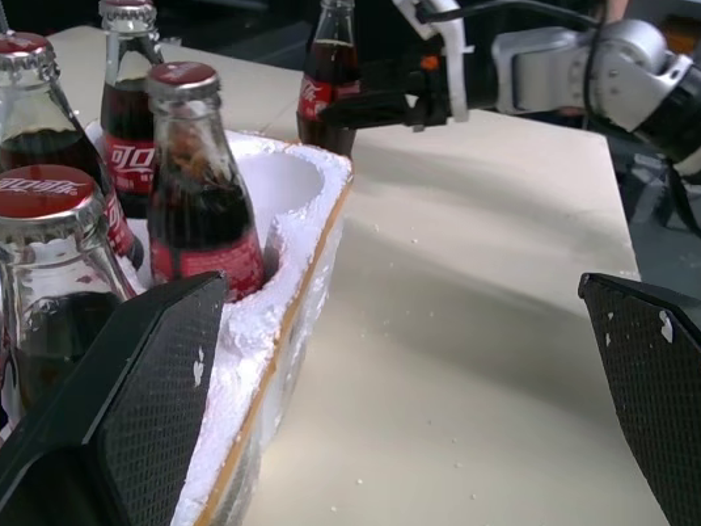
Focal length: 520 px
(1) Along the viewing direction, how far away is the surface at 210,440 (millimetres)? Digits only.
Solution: 173
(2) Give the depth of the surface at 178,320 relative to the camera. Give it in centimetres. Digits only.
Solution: 7.8
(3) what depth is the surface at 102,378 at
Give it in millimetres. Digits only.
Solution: 62
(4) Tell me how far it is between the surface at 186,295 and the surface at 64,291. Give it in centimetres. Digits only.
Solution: 7.5
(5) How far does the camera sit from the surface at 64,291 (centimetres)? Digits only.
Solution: 13.8
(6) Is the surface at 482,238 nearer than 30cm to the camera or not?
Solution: no
